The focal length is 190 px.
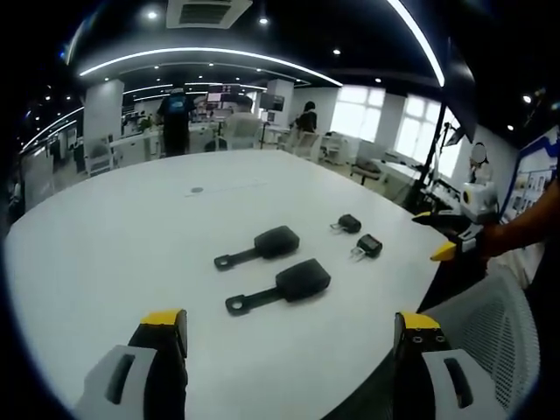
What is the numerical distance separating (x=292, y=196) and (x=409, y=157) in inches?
153.58

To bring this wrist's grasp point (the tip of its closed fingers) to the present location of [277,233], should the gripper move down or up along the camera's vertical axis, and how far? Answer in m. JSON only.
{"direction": "up", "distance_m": 0.041}

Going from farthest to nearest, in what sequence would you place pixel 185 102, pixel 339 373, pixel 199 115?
pixel 199 115
pixel 185 102
pixel 339 373

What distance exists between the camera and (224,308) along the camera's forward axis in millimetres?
221

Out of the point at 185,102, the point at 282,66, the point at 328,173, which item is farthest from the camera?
the point at 282,66

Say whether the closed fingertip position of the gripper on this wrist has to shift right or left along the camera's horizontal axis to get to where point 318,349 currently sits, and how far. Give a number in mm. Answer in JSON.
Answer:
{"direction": "right", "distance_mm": 35}

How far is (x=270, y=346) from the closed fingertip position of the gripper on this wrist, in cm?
11.7

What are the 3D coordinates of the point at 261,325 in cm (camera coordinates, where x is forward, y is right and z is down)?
(21.0, -3.5, 13.1)

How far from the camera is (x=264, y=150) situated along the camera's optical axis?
45.31 inches

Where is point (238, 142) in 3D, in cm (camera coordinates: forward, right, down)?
(247.0, -73.2, -120.3)

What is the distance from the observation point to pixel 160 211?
38.5 cm

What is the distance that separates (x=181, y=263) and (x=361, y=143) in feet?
15.063

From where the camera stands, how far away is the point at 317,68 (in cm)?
352.6

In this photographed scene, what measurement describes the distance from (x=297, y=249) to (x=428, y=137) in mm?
4171

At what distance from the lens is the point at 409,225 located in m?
0.536

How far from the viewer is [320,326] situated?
21.9 cm

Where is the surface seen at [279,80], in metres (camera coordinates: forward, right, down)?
(4.475, -0.266, -4.473)

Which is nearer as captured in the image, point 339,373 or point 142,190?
point 339,373

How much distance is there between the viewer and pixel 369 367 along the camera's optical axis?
166 millimetres

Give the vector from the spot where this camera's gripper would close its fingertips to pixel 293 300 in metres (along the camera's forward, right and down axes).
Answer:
(0.137, 0.004, 0.053)

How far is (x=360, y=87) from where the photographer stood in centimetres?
349.6

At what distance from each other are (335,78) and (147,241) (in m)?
5.554

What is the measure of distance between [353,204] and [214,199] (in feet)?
1.432

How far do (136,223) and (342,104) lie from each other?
526.7cm

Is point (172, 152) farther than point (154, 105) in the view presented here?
No

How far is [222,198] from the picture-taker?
488 mm
